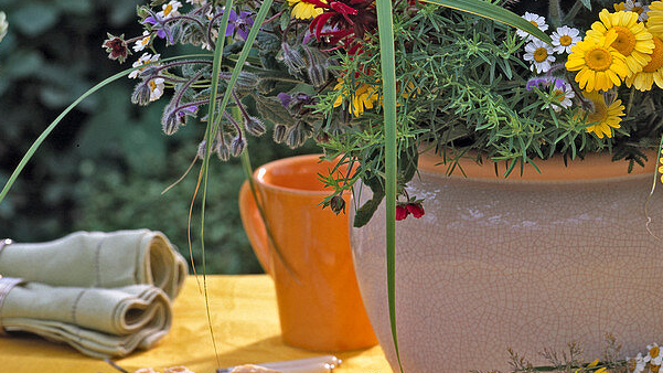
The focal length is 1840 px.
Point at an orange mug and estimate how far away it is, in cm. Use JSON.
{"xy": [307, 255], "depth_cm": 113.4}
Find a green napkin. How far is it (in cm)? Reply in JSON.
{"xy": [89, 316], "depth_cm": 115.9}
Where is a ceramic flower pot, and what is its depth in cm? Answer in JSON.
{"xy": [537, 268], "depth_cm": 94.0}
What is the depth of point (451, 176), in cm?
95.3
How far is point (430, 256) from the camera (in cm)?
95.4
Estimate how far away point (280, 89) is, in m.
1.000
